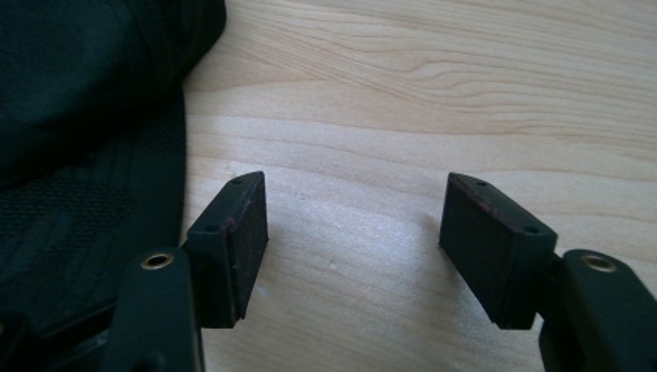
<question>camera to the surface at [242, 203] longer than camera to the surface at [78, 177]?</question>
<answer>no</answer>
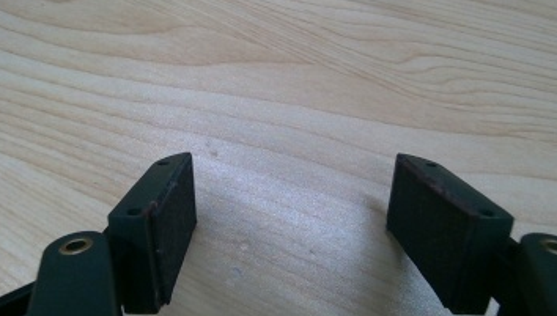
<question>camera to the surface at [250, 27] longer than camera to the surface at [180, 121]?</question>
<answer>yes</answer>
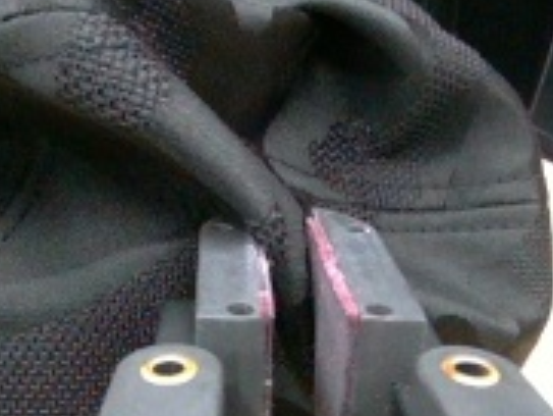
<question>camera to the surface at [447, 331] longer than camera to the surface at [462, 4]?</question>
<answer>no</answer>
